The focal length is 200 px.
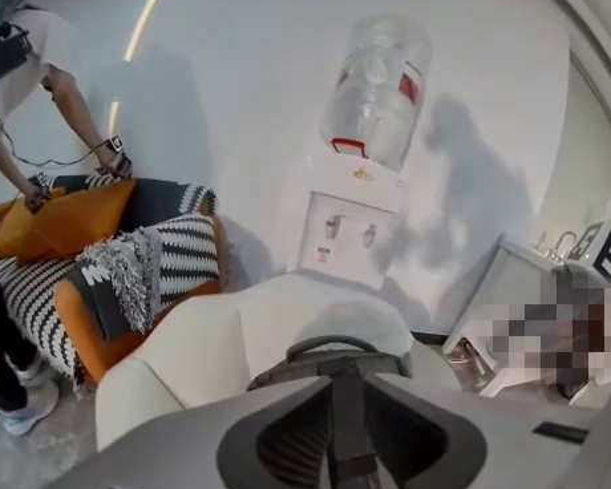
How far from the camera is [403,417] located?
0.06 meters

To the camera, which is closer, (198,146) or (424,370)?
(424,370)

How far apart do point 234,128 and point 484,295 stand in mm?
1459

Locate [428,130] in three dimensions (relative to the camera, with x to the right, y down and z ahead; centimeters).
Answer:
(47.6, -48.2, 68.7)

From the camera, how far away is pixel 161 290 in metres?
0.45

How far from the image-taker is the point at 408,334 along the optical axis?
17.63 inches

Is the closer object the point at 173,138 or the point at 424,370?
the point at 424,370

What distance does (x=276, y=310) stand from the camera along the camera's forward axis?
0.46 metres

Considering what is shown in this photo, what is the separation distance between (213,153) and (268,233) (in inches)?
15.66

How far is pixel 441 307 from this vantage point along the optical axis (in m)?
0.92

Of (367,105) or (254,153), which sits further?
(254,153)

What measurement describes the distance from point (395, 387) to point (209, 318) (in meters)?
0.45

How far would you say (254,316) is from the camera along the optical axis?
451 millimetres

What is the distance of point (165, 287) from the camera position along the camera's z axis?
1.526 feet

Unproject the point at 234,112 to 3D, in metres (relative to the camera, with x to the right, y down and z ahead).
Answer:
(-0.282, -0.516, 0.722)

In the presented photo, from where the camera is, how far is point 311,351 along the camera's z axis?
0.963 feet

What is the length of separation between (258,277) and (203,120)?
70.4 centimetres

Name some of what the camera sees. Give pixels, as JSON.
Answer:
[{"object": "water dispenser", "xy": [351, 230]}]
